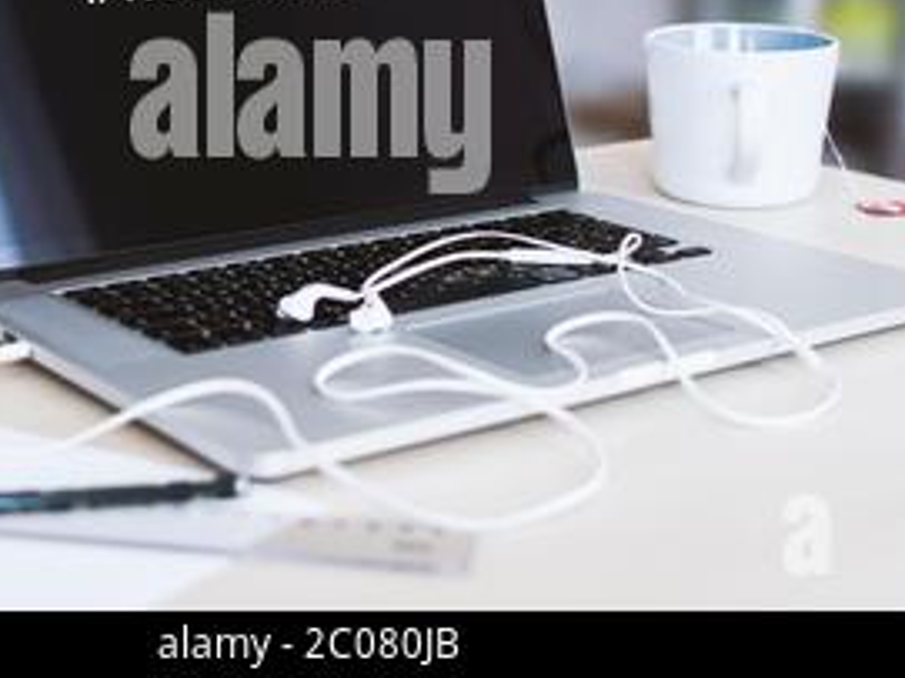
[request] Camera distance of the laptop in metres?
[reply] 1.107 metres
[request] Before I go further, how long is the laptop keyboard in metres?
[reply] 0.241 metres
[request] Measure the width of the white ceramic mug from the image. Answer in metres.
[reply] 0.086 metres
